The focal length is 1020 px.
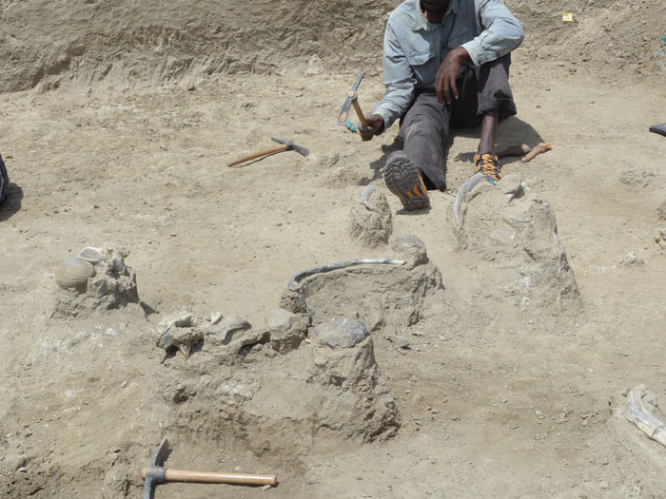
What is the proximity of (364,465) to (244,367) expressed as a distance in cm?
47

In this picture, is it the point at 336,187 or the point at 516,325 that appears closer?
the point at 516,325

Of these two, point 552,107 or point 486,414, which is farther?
point 552,107

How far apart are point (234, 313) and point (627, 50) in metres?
3.85

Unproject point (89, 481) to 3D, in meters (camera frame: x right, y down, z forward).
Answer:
(-0.69, 0.66, 3.05)

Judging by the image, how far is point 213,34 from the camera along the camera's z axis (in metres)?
6.15

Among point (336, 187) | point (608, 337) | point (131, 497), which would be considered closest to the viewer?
point (131, 497)

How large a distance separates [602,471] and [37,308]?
2.01 m

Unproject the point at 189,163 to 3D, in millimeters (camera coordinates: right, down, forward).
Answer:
(-745, -460, 5357)

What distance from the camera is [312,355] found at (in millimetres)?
3190

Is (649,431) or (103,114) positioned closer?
(649,431)

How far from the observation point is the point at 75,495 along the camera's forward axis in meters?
3.03

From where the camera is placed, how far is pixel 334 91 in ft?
20.2

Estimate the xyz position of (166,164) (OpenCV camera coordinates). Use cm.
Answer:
(-86, -45, 534)

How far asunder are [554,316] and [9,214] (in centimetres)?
259

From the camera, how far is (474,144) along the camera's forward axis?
213 inches

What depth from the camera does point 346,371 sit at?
3.13 meters

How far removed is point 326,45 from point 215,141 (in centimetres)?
117

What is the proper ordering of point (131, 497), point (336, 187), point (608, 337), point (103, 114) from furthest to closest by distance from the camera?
1. point (103, 114)
2. point (336, 187)
3. point (608, 337)
4. point (131, 497)

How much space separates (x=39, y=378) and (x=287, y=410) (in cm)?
82

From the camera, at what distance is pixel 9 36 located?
5934 mm

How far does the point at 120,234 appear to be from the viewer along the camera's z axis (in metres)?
4.54

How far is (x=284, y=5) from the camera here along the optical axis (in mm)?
6197
